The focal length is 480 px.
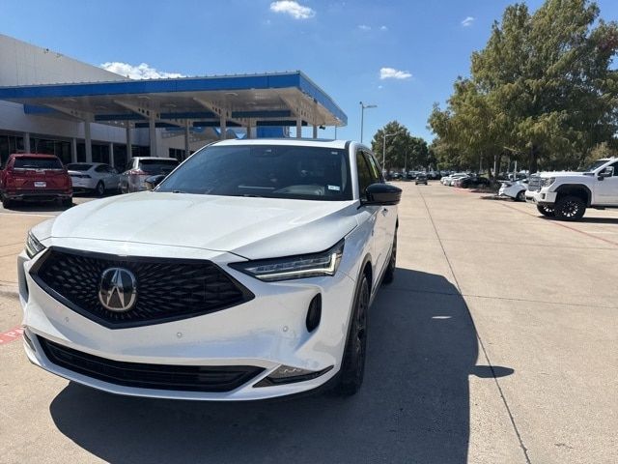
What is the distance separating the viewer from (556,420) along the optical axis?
10.3 ft

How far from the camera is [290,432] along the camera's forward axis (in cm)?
289

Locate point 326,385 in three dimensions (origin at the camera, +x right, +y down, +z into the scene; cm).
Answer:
(10, 86, 267)

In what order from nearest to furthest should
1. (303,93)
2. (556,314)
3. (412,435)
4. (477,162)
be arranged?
(412,435)
(556,314)
(303,93)
(477,162)

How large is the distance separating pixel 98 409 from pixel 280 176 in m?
2.21

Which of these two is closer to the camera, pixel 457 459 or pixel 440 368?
pixel 457 459

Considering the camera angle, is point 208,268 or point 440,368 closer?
point 208,268

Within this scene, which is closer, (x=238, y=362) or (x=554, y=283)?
(x=238, y=362)

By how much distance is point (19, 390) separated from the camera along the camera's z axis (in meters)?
3.32

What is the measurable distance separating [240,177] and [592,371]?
11.0ft

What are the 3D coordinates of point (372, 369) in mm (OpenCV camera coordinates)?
(507, 1103, 3811)

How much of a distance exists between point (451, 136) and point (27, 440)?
34.3 meters

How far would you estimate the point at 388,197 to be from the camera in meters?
3.80

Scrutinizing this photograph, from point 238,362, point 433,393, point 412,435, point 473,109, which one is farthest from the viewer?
point 473,109

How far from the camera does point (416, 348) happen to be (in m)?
4.29

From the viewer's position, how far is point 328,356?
265cm

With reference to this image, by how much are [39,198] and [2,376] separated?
42.5 feet

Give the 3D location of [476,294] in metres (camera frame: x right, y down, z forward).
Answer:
(2.22, 0.82, 6.30)

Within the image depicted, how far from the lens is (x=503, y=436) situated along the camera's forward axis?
2.92m

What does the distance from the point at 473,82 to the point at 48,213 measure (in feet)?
98.0

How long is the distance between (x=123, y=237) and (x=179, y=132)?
138ft

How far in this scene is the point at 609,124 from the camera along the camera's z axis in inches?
1195

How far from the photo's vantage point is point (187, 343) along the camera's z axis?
241 cm
